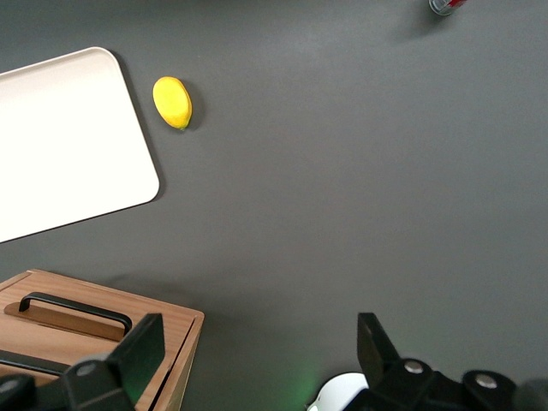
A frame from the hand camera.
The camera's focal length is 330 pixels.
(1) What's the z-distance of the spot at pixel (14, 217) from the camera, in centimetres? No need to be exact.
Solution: Around 59 centimetres.
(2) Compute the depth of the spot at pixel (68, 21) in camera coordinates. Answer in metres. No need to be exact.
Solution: Around 0.52 metres.
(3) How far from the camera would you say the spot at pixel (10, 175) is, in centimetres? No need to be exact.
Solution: 57 centimetres or so.
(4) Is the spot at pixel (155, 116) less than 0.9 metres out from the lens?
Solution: Yes.
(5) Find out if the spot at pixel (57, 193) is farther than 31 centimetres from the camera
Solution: Yes.
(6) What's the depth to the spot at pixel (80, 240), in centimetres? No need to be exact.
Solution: Estimated at 60 centimetres.
